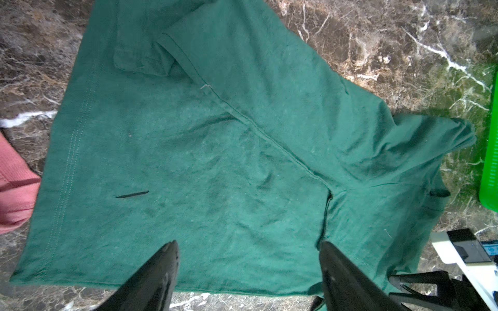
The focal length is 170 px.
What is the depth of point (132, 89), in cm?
18.7
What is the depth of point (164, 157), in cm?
20.2
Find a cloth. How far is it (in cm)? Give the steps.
Location: (274, 160)
Edges: (51, 138), (443, 155)
Span in pixels = sqrt((443 - 51)^2 + (155 - 138)^2) = 392 px
Physical span ≈ 57.4 cm
Depth = focal length * physical span / span in pixels = 170 * 57.4 / 392 = 24.9 cm
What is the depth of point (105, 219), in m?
0.190
